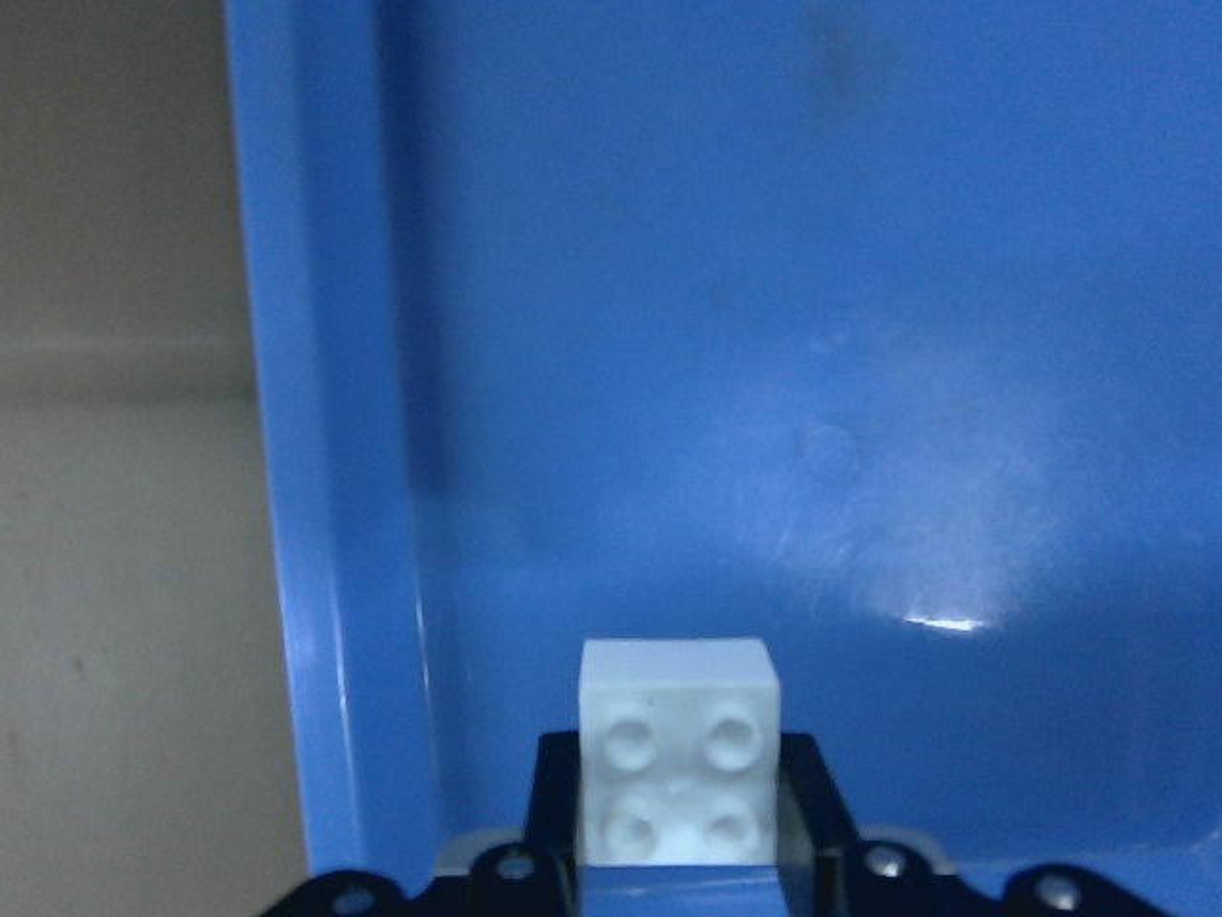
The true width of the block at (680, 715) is 1.3 inches.
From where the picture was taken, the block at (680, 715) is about 5.7 inches away.
